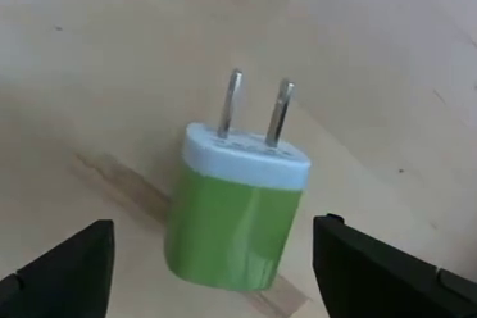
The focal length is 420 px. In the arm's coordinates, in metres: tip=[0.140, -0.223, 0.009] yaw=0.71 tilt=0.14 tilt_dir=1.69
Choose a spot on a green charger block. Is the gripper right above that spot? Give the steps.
Green charger block: pixel (239, 214)
Going straight down, the gripper lands at: (223, 241)
Offset right in the image ≈ 0.004 m
Offset up in the image ≈ 0.007 m
Image right, in the arm's axes = (cos(yaw), sin(yaw)) = (cos(0.71), sin(0.71)) = (0.758, 0.652)
Image up, in the arm's axes = (-sin(yaw), cos(yaw)) = (-0.652, 0.758)
Move = offset right × image right + offset up × image up = 0.004 × (0.758, 0.652) + 0.007 × (-0.652, 0.758) = (-0.002, 0.008) m
Goal = tip + move = (0.140, -0.223) + (-0.002, 0.008) = (0.138, -0.215) m
Length of the move = √((-0.002)² + 0.008²) = 0.008 m
Lined up (within 0.02 m)? 0.008 < 0.02, so yes
